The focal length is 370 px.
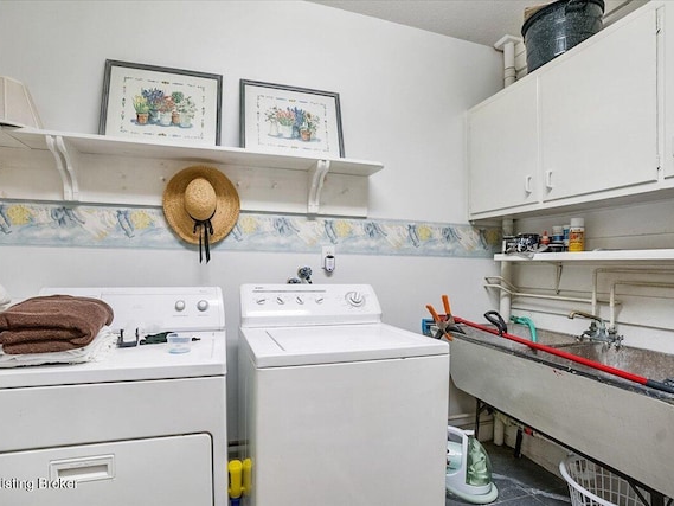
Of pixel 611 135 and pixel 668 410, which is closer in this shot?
pixel 668 410

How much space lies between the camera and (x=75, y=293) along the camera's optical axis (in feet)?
5.12

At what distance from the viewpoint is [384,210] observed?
2320 mm

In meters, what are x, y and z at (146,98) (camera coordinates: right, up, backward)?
(-0.97, 0.78, -1.84)

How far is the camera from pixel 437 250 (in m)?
2.45

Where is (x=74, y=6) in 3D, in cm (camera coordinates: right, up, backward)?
(-130, 122, -179)

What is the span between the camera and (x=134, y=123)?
1815mm

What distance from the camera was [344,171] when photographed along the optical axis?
2151 mm

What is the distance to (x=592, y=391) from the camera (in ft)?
4.41

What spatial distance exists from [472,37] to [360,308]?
199 centimetres

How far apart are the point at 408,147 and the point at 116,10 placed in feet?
5.77

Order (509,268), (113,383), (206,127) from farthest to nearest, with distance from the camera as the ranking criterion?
(509,268), (206,127), (113,383)

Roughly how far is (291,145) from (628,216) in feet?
5.72

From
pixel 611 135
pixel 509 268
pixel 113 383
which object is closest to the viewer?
pixel 113 383

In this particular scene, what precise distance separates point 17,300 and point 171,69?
4.44 ft

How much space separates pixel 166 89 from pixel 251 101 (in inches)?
17.1

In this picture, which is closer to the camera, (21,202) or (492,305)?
(21,202)

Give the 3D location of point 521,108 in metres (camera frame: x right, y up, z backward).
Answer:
(1.01, 0.79, -2.08)

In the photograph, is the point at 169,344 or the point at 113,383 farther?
the point at 169,344

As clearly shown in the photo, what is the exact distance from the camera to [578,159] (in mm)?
1764

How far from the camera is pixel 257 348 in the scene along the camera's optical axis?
1.25 m

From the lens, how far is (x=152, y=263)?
188 centimetres

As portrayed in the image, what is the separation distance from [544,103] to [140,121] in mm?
2047
